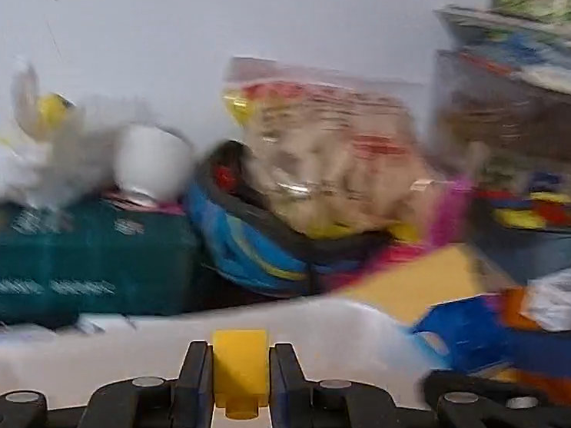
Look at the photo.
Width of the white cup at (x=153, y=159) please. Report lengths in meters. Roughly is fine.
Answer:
about 0.08m
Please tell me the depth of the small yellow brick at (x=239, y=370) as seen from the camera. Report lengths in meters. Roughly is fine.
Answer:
about 0.13m
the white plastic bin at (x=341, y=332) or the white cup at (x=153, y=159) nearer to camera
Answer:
the white plastic bin
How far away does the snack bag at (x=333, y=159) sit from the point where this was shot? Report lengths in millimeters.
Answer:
about 582mm
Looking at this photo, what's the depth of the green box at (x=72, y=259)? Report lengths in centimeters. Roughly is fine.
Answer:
about 54cm
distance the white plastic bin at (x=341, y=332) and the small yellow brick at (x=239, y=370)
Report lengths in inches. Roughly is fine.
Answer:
about 10in
